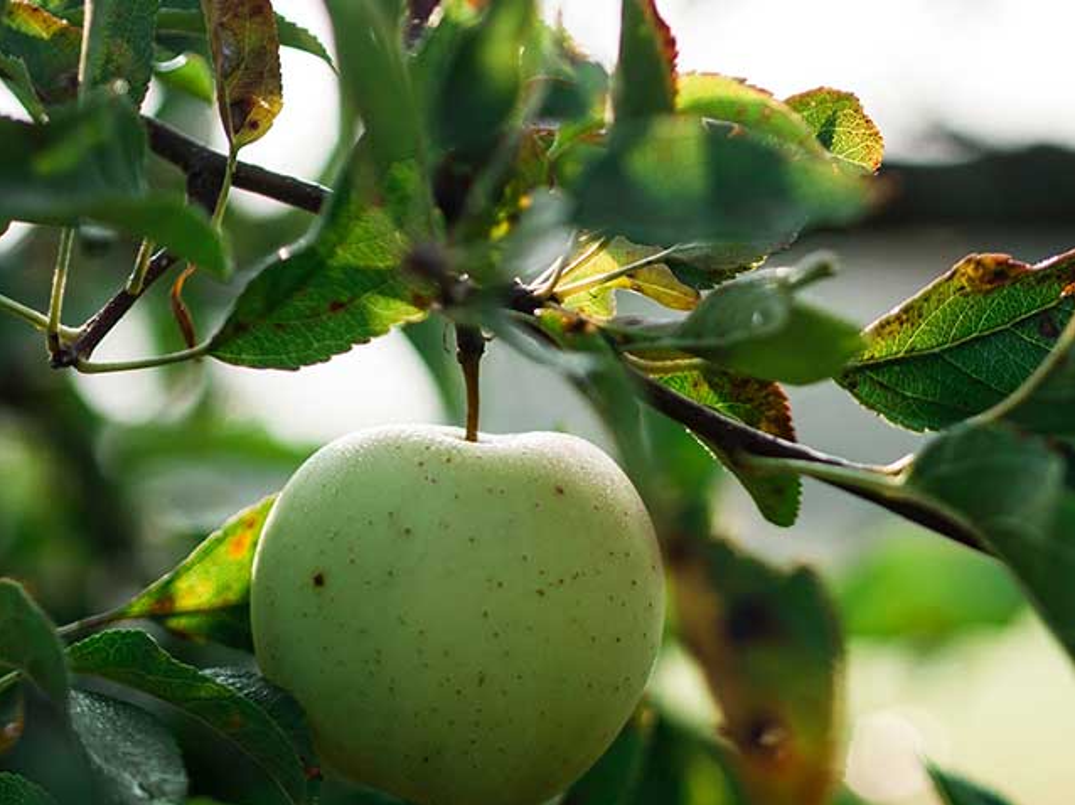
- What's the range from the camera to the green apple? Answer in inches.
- 18.4 inches
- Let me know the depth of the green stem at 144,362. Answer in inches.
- 18.5 inches
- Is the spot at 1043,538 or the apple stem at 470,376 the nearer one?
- the spot at 1043,538
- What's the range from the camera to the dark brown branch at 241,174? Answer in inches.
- 19.2 inches
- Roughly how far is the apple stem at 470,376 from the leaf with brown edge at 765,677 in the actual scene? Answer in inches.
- 3.2 inches
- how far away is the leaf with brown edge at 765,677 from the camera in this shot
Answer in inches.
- 17.5 inches
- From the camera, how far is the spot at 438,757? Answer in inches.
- 18.8 inches
